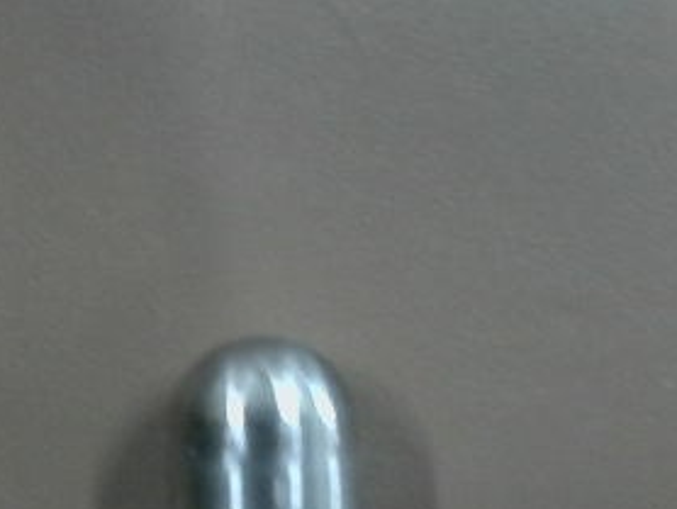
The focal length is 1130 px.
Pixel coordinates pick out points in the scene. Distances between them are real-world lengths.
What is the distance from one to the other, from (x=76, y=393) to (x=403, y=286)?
0.156 ft

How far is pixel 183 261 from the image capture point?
0.16 meters

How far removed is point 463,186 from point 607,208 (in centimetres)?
2.1

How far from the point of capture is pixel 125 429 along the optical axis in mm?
157

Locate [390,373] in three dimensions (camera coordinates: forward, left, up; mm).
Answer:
(161, -7, -17)

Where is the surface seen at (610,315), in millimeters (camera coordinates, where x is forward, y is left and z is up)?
(164, -38, -8)

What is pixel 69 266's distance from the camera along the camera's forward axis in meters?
0.15

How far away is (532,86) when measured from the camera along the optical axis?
0.16 metres

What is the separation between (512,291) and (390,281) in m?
0.02

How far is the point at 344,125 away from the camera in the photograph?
6.21 inches

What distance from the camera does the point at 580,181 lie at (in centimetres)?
16.2

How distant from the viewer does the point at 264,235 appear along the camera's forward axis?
0.16m

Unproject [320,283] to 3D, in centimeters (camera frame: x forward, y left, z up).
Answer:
(15.9, 0.3, -0.4)

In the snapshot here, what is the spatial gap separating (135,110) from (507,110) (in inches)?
2.05

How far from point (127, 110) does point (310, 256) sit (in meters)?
0.03

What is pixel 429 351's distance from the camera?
6.35 inches

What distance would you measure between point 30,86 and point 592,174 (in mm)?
80

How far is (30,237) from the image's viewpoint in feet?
0.51
